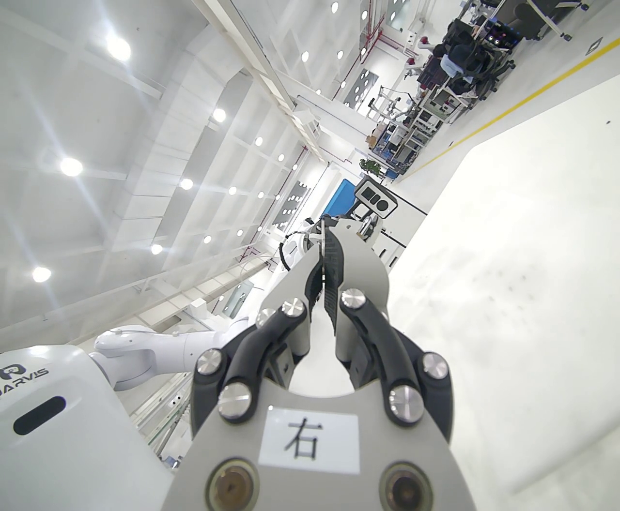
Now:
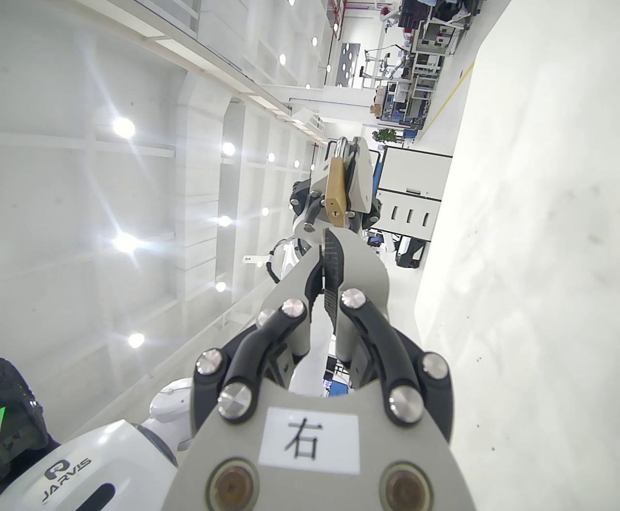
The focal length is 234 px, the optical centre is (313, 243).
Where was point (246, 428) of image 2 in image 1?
on the gripper
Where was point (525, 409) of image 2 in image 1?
hidden
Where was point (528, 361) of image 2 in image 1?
hidden
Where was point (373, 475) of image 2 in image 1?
on the gripper
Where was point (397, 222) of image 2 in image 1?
hidden
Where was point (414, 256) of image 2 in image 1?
hidden
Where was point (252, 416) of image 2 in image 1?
on the gripper
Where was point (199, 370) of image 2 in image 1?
on the gripper
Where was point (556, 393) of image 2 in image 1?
hidden
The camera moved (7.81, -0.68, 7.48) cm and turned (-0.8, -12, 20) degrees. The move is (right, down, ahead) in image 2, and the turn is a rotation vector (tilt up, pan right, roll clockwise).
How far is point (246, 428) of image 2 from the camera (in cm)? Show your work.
In image 1: it moves with the camera, so can't triangulate
Depth by eye ≈ 5.8 cm
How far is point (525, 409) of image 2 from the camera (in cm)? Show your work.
In image 1: hidden, so can't triangulate
Depth by eye ≈ 18.5 cm
